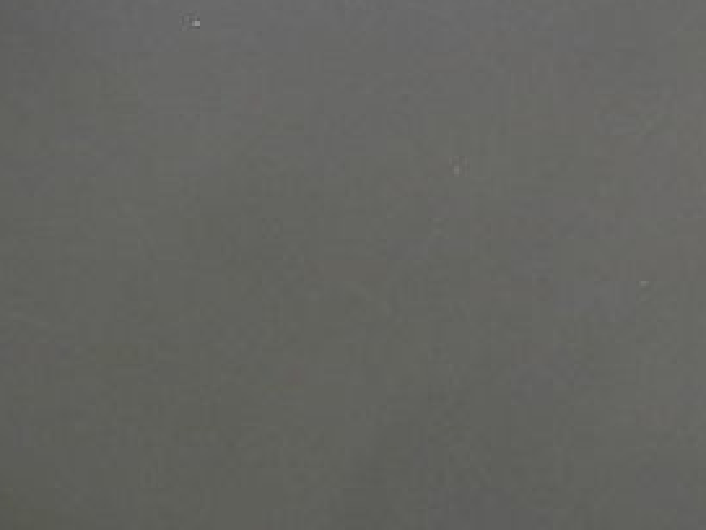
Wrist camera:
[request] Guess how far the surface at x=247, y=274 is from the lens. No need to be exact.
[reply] The range from the camera to the surface at x=247, y=274 is 12 inches.
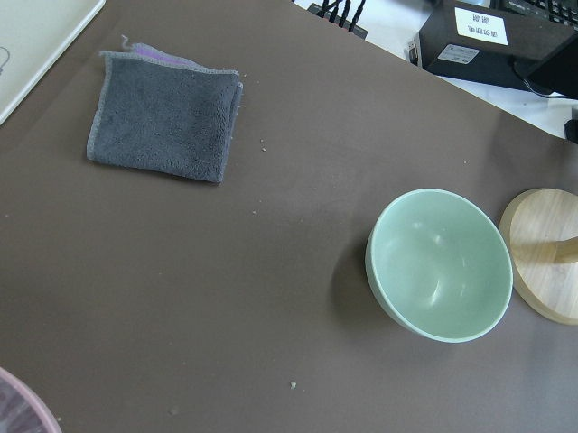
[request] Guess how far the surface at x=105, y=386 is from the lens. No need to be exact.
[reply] The range from the camera to the surface at x=105, y=386 is 13 inches.
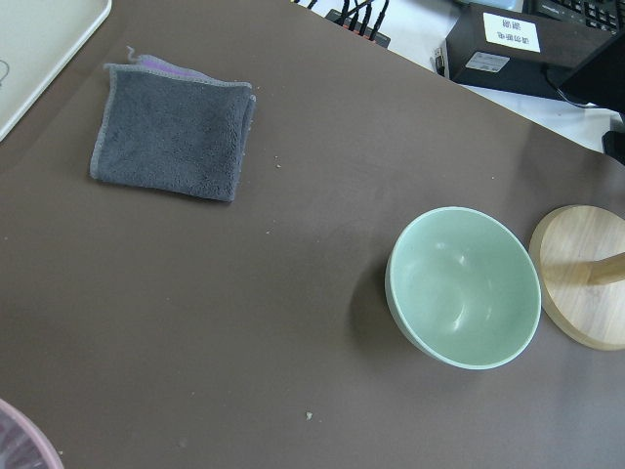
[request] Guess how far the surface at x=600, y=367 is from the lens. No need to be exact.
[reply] The range from the camera to the surface at x=600, y=367 is 17 inches.
